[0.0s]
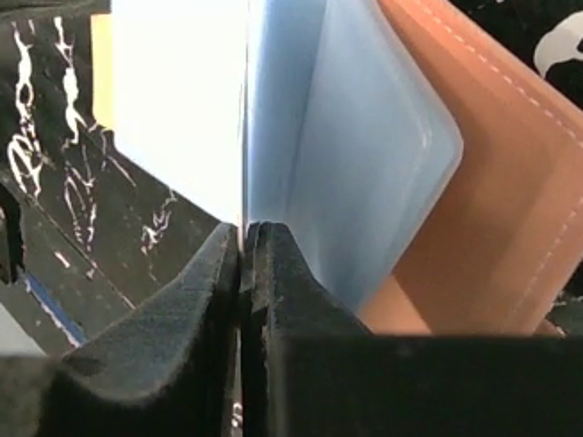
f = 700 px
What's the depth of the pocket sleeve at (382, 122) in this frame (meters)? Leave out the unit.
0.128
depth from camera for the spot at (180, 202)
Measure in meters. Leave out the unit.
0.243
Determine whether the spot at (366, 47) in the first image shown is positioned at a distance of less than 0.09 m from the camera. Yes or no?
no
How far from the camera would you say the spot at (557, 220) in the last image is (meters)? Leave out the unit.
0.121
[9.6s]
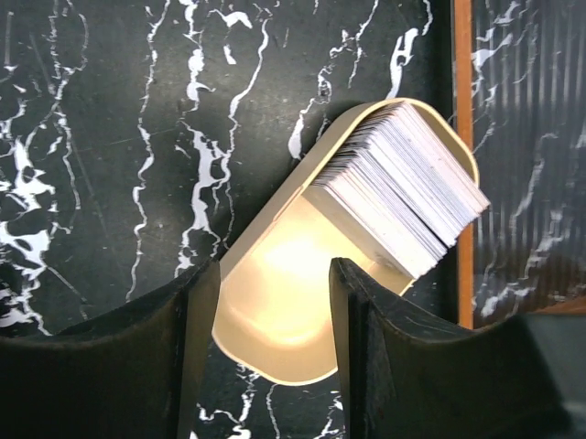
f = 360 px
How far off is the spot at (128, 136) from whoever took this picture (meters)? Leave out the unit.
0.210
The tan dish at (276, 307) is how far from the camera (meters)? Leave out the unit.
0.254
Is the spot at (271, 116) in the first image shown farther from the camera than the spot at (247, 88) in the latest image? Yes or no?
no
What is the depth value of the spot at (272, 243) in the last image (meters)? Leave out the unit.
0.243
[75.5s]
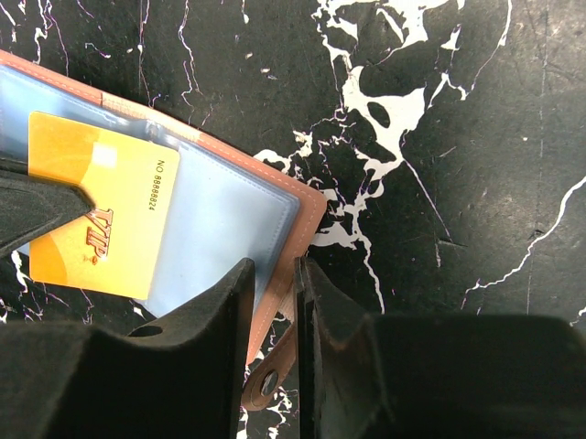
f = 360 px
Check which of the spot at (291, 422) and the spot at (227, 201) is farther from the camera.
spot at (291, 422)
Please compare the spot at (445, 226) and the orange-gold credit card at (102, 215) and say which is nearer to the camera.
spot at (445, 226)
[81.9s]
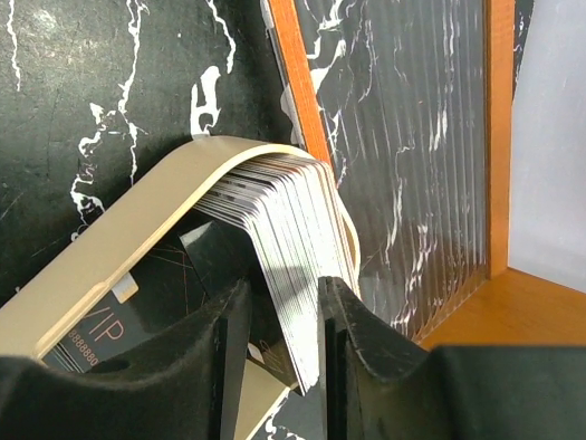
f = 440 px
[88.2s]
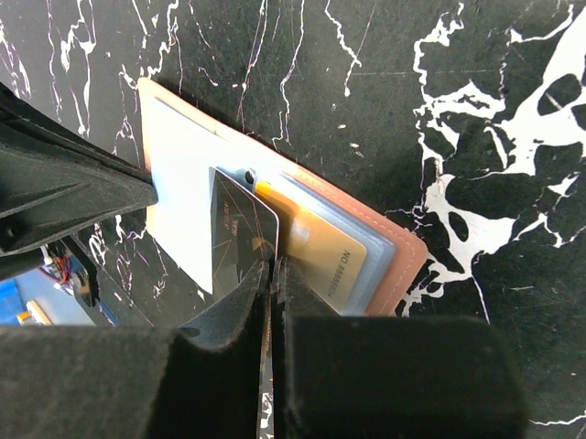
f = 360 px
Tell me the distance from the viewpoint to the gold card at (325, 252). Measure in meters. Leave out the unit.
0.138
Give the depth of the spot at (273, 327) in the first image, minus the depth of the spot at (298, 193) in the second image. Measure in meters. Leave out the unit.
-0.109
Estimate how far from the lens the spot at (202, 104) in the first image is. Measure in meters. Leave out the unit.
0.177
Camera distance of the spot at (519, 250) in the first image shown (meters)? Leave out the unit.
0.126
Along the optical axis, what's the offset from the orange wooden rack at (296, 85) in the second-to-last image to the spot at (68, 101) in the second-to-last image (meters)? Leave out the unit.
-0.027
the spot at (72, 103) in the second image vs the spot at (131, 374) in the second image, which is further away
spot at (72, 103) in the second image
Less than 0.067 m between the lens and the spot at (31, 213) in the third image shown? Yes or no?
no
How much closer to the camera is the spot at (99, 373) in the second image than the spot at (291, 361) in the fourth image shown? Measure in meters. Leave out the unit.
0.108
